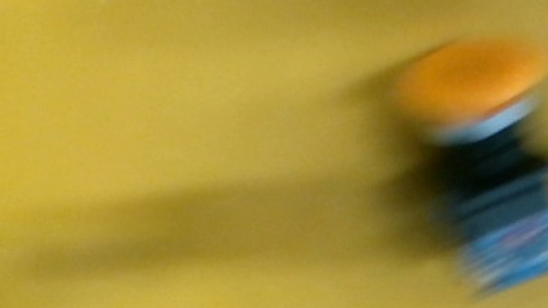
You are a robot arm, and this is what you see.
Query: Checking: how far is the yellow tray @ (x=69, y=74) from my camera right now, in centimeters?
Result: 19.9
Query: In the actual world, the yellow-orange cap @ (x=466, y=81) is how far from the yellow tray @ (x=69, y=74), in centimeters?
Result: 12.4
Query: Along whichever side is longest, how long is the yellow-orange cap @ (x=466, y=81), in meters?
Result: 0.049
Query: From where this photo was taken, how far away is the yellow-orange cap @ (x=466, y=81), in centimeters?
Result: 19.1
